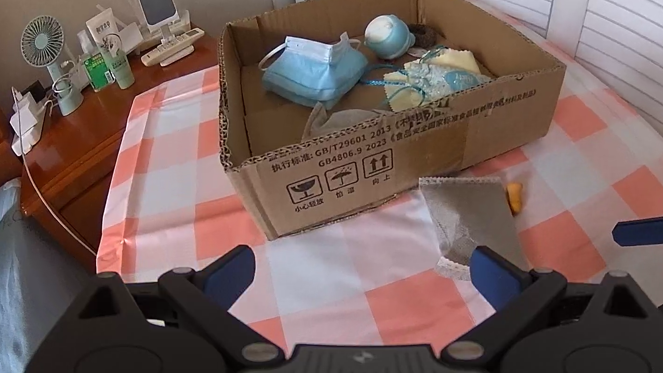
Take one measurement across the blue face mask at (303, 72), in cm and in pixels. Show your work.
True span ≈ 9.7 cm
Opposite edges: (263, 75), (365, 69)
Span in the image = sqrt((365 - 263)^2 + (75 - 69)^2) = 102 px
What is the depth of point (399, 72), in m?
0.321
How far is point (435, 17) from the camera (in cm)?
39.1
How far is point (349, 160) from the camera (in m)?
0.204
